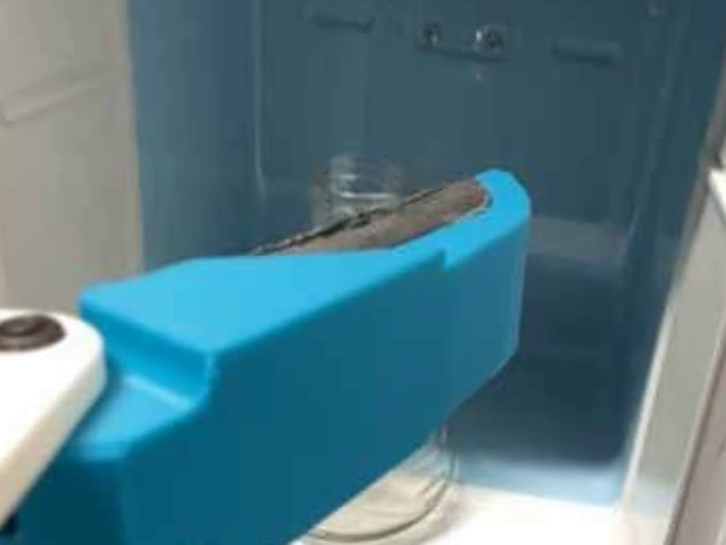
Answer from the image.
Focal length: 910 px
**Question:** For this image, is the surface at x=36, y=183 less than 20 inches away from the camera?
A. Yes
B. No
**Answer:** A

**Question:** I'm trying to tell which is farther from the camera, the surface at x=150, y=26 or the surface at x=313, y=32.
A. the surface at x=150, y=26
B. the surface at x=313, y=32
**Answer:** B

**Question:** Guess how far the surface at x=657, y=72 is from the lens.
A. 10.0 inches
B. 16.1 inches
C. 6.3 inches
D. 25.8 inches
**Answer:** B

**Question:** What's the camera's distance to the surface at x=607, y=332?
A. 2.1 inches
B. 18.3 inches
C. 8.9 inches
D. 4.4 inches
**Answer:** B

